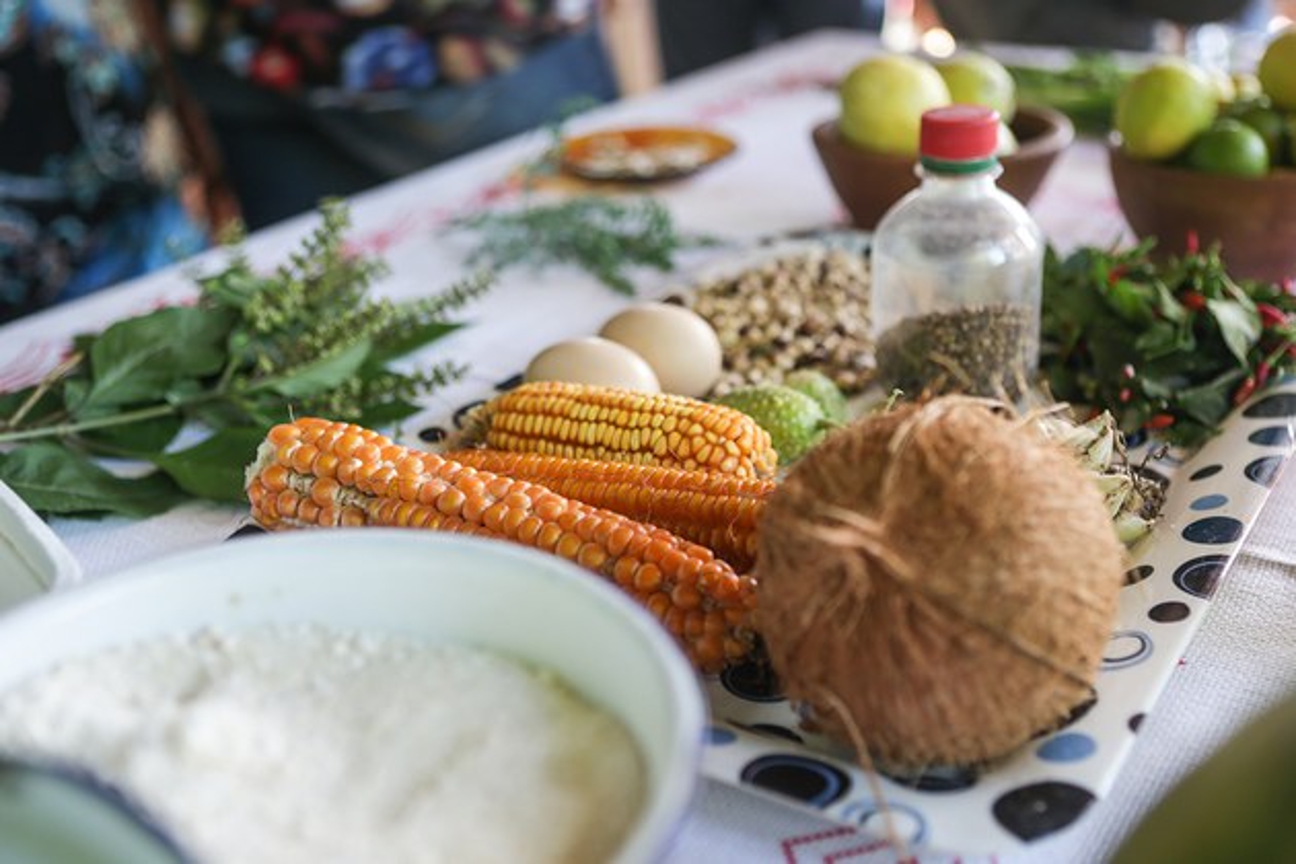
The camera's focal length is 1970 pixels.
**How wide does the hand have to open to take the coconut?**
11.6 cm

**How far is the green vegetable seen at 583,237 from where the picture was taken?**
107.1 cm

**Which object has the greater depth, the pile of dried bean or the coconut?**
The pile of dried bean

